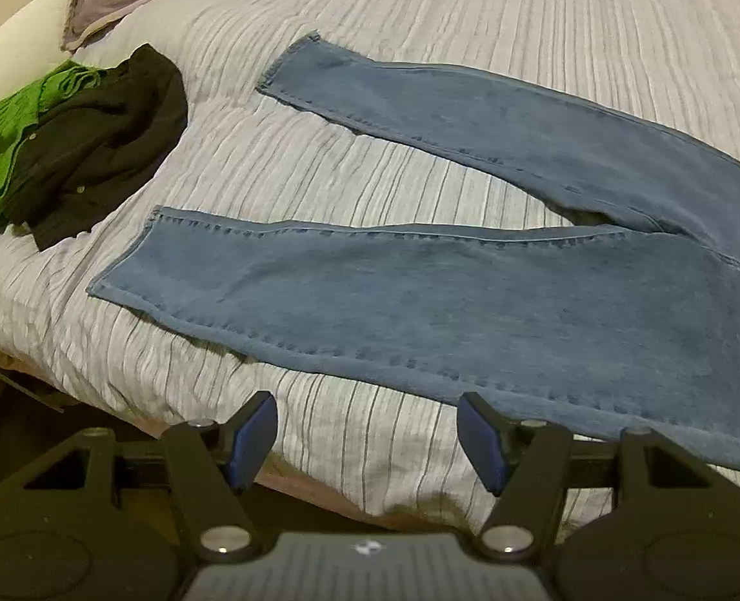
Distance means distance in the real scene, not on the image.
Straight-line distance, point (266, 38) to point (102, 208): 0.37 meters.
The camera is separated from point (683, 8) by 0.69 meters.
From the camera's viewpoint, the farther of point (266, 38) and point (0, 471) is point (0, 471).
